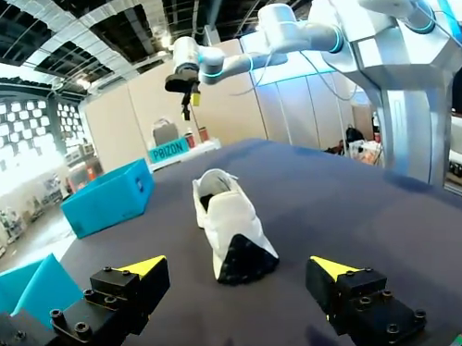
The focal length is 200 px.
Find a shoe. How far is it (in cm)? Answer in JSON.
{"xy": [227, 222], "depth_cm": 22.0}
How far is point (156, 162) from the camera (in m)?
1.869
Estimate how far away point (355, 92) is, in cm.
234.3
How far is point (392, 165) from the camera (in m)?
0.630
